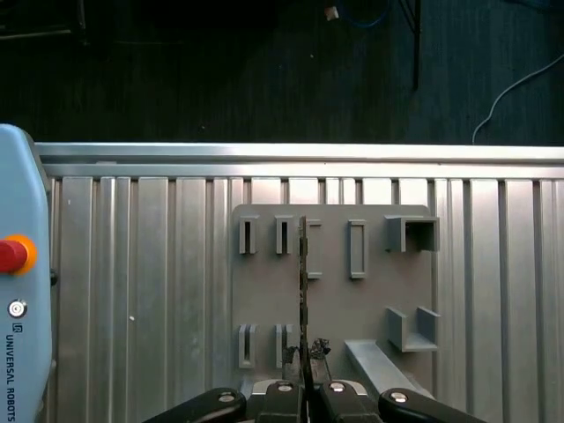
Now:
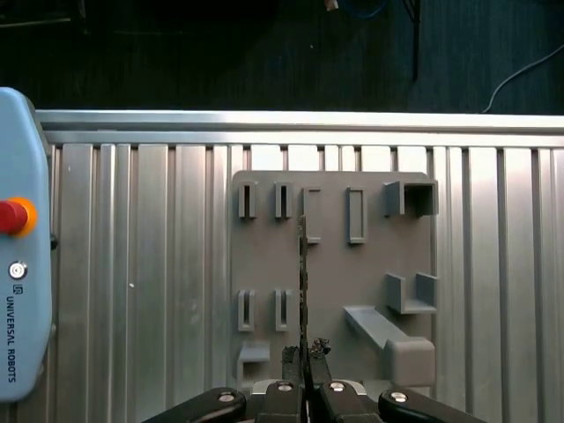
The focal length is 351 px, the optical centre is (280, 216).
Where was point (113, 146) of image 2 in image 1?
[113, 179]
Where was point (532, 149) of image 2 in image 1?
[534, 180]
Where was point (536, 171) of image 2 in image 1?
[537, 203]
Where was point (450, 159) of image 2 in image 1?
[452, 192]
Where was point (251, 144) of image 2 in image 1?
[252, 177]
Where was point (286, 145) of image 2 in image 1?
[287, 178]
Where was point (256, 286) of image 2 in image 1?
[256, 321]
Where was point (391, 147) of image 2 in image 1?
[392, 179]
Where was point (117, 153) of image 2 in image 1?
[117, 186]
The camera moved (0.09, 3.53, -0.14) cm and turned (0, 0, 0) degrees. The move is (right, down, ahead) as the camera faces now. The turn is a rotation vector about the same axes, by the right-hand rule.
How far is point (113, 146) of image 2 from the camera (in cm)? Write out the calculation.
Same point in image 1: (113, 179)
Lens distortion: small
Without the rotation = (113, 179) rotated by (0, 0, 0) degrees = (113, 179)
Disparity in y = 179 - 146 = 33 px
Pixels from centre = 179 - 216 = -37 px
Depth = (focal length * move down - pixels from centre * move ahead) / disparity = (351 * 3.53 - (-37) * (-0.14)) / 33 = (1239.03 - 5.18) / 33 = 1233.85 / 33 = 37.4 cm
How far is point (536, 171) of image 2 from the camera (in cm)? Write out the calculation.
Same point in image 1: (537, 203)
Lens distortion: small
Without the rotation = (537, 203) rotated by (0, 0, 0) degrees = (537, 203)
Disparity in y = 203 - 171 = 32 px
Pixels from centre = 203 - 216 = -13 px
Depth = (focal length * move down - pixels from centre * move ahead) / disparity = (351 * 3.53 - (-13) * (-0.14)) / 32 = (1239.03 - 1.82) / 32 = 1237.21 / 32 = 38.7 cm
